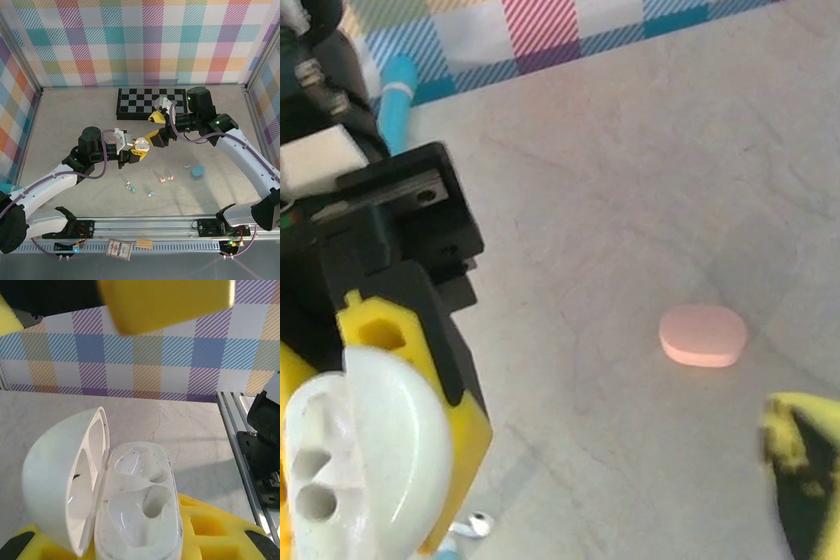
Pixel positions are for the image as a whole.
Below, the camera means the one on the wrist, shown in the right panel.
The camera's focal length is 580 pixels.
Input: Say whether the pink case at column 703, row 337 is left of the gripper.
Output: no
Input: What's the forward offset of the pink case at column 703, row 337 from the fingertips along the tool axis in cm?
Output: about 25.7 cm
